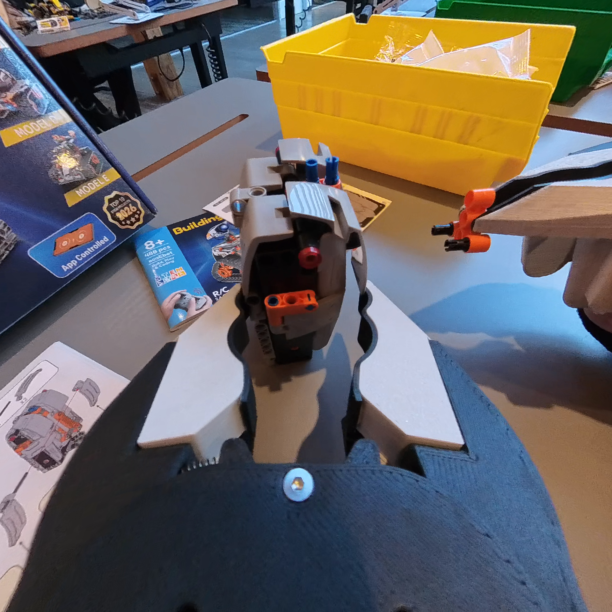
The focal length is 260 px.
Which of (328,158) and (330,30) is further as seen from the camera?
(330,30)

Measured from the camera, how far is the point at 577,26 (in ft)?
1.23

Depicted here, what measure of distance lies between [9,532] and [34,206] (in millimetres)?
196

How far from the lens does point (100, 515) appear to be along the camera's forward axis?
49 mm

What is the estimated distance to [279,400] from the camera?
167 millimetres

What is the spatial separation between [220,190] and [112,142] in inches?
9.38

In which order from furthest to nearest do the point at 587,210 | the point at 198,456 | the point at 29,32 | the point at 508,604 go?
the point at 29,32, the point at 587,210, the point at 198,456, the point at 508,604

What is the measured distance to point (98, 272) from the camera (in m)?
0.24

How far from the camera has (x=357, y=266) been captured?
11.0cm

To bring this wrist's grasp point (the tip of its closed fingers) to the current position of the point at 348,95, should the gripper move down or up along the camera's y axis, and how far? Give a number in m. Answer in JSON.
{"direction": "up", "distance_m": 0.207}

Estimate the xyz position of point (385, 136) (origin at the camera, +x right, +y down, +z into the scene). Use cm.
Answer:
(8.7, -18.5, 28.1)

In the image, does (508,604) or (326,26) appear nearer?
(508,604)

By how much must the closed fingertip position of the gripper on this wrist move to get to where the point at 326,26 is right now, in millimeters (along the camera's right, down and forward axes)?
(29, -362, 193)

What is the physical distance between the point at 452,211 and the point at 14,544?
397mm

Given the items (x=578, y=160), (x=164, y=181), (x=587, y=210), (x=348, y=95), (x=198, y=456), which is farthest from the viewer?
(x=164, y=181)

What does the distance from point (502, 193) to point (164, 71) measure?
3181 millimetres

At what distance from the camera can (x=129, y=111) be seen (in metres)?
1.76

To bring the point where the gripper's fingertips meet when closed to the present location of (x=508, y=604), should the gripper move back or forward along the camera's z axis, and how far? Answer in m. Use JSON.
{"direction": "back", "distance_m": 0.116}

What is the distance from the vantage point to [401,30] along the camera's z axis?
0.34m

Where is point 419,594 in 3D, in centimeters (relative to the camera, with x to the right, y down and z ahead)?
(1.7, 4.3, 3.8)

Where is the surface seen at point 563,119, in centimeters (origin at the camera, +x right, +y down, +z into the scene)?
(40.4, -29.4, 40.3)

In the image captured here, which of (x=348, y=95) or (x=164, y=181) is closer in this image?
(x=348, y=95)

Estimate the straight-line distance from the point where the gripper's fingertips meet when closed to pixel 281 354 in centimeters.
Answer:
4.9

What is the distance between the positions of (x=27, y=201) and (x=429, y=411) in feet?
0.89

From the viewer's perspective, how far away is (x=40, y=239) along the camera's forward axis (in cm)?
18.4

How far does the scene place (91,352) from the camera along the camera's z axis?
0.626 feet

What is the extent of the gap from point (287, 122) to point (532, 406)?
0.39 m
